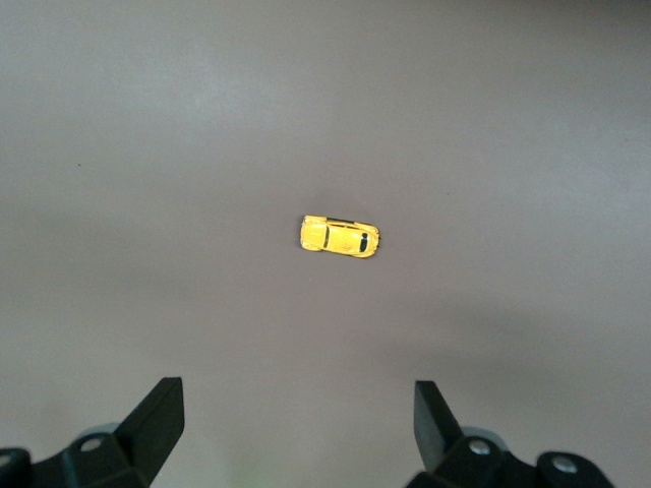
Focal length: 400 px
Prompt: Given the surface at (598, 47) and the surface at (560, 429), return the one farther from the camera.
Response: the surface at (560, 429)

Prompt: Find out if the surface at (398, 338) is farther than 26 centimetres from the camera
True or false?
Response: true

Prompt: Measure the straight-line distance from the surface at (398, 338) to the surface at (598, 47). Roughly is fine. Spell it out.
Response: forty-five centimetres

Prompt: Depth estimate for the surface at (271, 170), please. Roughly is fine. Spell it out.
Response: fifty-four centimetres

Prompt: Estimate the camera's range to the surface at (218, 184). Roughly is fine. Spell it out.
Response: fifty-five centimetres

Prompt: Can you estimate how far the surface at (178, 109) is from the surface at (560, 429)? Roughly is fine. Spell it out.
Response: seventy-two centimetres

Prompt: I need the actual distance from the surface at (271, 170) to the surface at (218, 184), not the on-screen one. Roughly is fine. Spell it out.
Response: eight centimetres

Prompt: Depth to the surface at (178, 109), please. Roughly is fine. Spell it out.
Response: fifty-four centimetres

